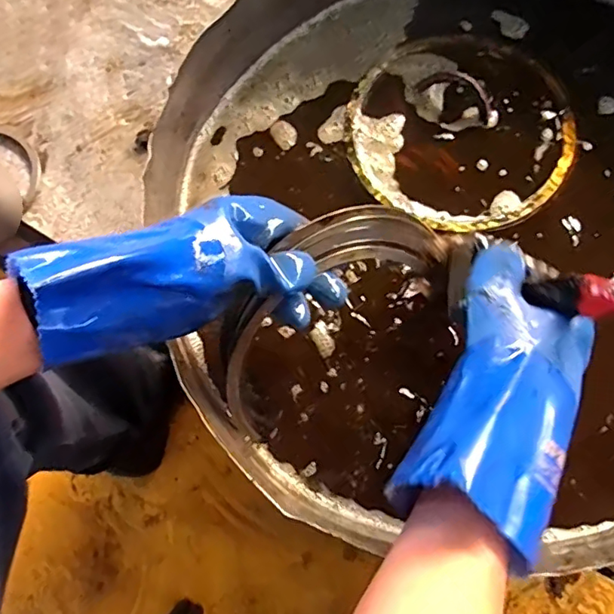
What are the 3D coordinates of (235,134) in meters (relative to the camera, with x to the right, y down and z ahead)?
(-0.071, -0.172, 0.536)

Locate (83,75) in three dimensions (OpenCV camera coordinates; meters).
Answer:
(-0.370, -0.384, 0.891)

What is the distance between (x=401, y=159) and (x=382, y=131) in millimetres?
36

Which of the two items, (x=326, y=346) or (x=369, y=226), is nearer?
(x=369, y=226)

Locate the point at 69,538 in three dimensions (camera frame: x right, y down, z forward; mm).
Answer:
(-325, 318, 738)

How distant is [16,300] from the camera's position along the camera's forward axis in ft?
1.025

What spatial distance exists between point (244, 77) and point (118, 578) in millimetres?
655

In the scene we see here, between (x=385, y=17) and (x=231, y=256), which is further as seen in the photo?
(x=385, y=17)

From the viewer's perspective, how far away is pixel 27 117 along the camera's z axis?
2.851 ft

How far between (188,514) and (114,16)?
32.64 inches

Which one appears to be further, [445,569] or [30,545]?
[30,545]

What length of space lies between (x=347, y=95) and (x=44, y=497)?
26.18 inches

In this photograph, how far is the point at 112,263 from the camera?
30.2 cm

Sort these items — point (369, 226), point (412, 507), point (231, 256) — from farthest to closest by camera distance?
point (369, 226) → point (231, 256) → point (412, 507)

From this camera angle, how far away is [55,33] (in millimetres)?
912

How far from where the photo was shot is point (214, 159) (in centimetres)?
53.0

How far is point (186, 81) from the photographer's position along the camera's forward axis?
46.8 centimetres

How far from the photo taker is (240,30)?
49.8 cm

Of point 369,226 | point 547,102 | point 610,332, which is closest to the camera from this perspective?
point 369,226

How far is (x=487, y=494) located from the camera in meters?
0.274

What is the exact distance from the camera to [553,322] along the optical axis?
34.5 centimetres

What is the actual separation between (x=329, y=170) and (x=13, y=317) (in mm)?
316

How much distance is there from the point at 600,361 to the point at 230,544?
0.524 m
